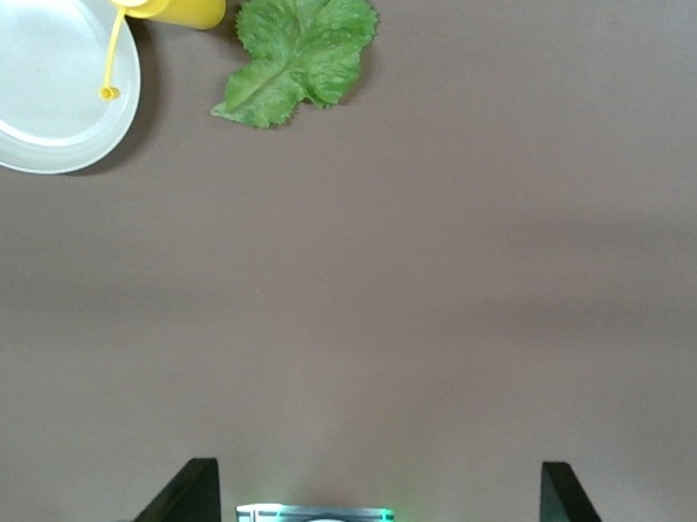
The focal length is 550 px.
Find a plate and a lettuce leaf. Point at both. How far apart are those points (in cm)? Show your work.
Plate: pixel (38, 14), depth ≈ 47.4 cm
Lettuce leaf: pixel (306, 24), depth ≈ 47.9 cm
Difference in the image plane ≈ 23.3 cm
Depth difference = 47.9 − 47.4 = 0.5 cm
Total distance = √(difference in the image plane² + depth difference²) = √(23.3² + 0.5²) = 23.3 cm
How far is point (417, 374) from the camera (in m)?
0.619
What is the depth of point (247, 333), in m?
0.594
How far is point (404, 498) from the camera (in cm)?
68.2
